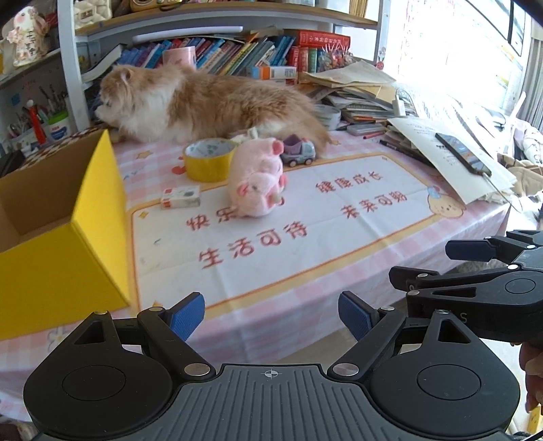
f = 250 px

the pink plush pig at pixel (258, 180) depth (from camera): 29.0 cm.
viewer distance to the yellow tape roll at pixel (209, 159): 35.0 cm.
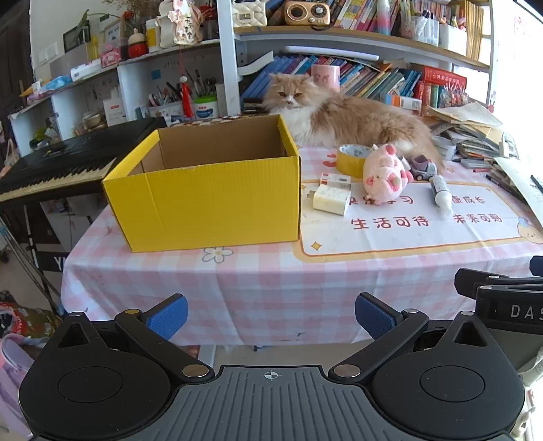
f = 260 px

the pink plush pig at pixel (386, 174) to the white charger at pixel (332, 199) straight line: 9.5 cm.
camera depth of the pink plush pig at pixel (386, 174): 36.2 cm.
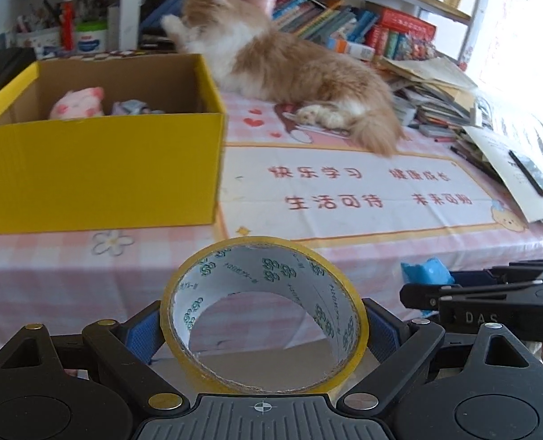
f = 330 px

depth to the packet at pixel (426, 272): 22.4 cm.
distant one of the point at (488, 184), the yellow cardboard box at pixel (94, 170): The point at (488, 184).
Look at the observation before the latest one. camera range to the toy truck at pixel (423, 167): 45.0 cm.
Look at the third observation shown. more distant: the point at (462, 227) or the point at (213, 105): The point at (462, 227).
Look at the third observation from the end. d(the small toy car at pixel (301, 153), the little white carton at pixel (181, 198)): 20.7 cm.
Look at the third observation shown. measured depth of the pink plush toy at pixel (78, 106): 30.5 cm.
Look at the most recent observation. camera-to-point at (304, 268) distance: 14.9 cm.
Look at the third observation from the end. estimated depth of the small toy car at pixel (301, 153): 40.5 cm.
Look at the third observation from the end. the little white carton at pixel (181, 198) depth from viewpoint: 32.3 cm.
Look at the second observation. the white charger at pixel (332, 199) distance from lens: 36.7 cm.
